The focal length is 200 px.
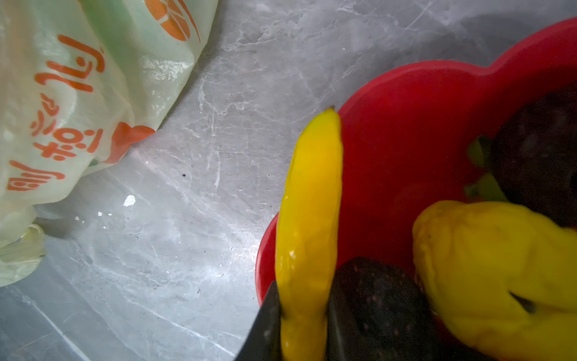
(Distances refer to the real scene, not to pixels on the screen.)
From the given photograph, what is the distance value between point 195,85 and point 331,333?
0.575 feet

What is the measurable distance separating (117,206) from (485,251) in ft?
0.86

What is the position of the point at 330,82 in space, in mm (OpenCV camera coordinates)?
(24, -62, 143)

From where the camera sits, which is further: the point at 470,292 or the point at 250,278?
the point at 250,278

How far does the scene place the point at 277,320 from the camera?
2.93 inches

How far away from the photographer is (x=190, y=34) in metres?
0.13

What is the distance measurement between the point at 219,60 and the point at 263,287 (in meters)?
0.15

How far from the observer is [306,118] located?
148mm

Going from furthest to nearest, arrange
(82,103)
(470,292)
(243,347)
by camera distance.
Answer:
(82,103) → (470,292) → (243,347)

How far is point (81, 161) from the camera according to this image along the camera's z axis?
0.409ft

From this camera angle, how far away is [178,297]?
181 mm

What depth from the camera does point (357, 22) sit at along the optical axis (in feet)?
0.45

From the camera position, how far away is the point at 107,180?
0.602ft

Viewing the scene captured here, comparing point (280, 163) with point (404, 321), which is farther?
point (280, 163)

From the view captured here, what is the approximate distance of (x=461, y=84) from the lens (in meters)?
0.09

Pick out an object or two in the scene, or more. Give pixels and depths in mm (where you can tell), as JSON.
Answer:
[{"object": "red flower-shaped plate", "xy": [406, 125]}, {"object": "dark avocado", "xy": [547, 149]}, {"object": "banana", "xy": [309, 203]}, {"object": "lumpy yellow lemon", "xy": [493, 266], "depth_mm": 80}]

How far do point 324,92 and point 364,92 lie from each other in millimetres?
56

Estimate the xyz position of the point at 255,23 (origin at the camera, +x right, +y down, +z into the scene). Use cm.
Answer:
(-3.0, -10.4, 14.8)
